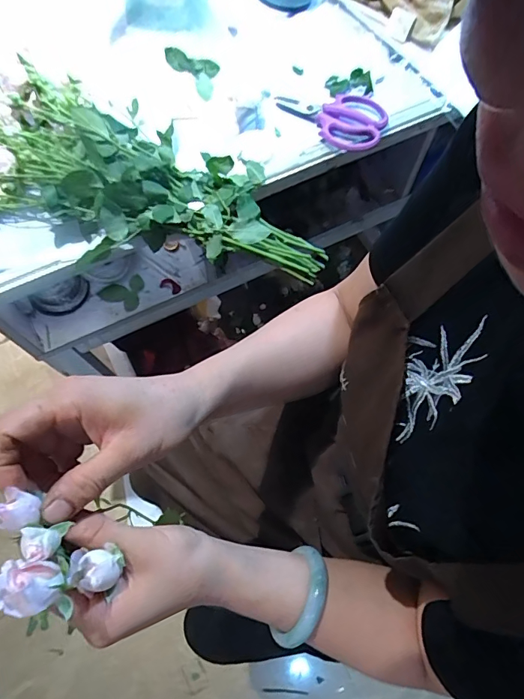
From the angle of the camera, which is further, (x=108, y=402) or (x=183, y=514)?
(x=183, y=514)

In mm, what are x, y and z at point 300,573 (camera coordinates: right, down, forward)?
(29, 164, 292)

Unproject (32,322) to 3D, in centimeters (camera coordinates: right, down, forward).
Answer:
(-35.3, -3.3, 70.0)

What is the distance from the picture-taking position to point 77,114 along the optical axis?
54.7cm

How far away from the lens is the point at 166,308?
0.751 meters

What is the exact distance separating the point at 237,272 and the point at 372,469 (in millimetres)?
535

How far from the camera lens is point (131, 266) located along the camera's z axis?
74.1 centimetres

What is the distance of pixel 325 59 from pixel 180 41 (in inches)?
8.50

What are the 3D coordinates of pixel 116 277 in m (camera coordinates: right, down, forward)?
(-0.233, -0.108, 0.735)

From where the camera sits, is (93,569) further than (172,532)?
No

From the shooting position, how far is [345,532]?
16.10 inches

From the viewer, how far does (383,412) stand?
28.0cm

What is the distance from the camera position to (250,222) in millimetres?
540

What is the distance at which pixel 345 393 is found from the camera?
0.348 metres

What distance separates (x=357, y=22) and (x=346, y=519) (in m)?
0.733

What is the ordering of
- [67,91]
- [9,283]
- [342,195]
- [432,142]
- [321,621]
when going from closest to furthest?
1. [321,621]
2. [9,283]
3. [67,91]
4. [432,142]
5. [342,195]

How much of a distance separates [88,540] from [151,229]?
15.77 inches

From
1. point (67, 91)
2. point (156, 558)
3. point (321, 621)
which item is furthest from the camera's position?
point (67, 91)

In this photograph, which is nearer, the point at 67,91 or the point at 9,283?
the point at 9,283

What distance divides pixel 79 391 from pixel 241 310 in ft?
3.617

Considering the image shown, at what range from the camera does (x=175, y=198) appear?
21.63 inches

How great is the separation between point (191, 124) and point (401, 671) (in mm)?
669

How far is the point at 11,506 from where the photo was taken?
0.697 ft
